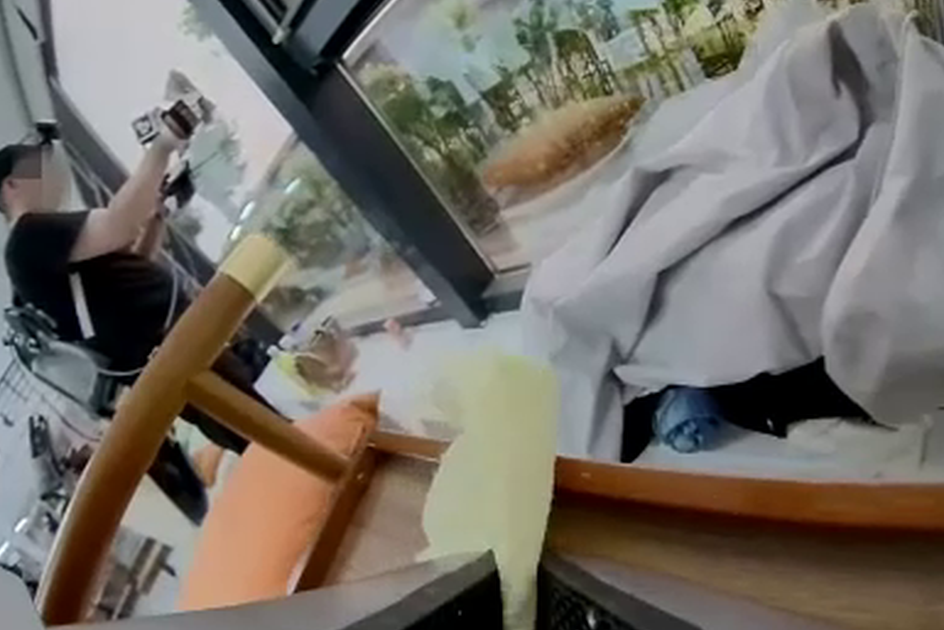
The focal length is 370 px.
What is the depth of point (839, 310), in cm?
19.4
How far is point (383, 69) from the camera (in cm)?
54.8
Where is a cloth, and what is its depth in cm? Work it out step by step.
Pixel: (690, 425)
Edge pixels: (655, 420), (722, 420)
Span in pixels = 722 - 655 = 67 px
Real span ≈ 7.0 cm
Distance = focal length * real span / span in pixels = 370 * 7.0 / 67 = 38.7 cm
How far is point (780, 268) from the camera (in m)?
0.237
